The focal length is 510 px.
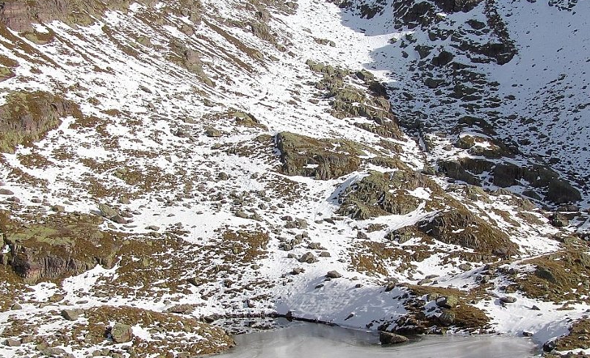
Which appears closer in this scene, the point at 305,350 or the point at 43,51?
the point at 305,350

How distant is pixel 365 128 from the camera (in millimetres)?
77152

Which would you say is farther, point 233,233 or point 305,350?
point 233,233

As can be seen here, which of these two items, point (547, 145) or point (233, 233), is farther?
point (547, 145)

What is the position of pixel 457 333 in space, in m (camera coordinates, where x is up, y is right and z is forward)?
(-9.18, 9.68, 29.71)

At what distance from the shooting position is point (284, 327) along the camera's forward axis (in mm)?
33707

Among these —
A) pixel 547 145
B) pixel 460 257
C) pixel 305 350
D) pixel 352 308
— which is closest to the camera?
pixel 305 350

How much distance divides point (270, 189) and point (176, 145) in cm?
1210

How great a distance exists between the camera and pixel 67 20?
69.7m

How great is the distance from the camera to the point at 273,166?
2103 inches

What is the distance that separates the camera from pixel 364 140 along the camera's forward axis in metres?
71.7

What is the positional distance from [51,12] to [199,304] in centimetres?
5044

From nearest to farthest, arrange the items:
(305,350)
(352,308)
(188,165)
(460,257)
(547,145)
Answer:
(305,350) → (352,308) → (460,257) → (188,165) → (547,145)

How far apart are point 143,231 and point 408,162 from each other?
125ft

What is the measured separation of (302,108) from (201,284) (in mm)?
44345

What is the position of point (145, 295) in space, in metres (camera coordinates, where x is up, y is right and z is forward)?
(-7.90, -9.99, 35.25)

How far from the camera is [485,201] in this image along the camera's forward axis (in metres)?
57.3

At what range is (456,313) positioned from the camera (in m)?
30.8

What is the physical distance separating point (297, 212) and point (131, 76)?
1236 inches

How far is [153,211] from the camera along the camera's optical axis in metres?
44.4

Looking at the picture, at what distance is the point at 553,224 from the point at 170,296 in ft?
139

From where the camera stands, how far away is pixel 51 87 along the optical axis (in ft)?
177

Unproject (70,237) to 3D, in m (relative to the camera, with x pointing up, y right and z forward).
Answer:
(-4.19, -16.02, 37.95)
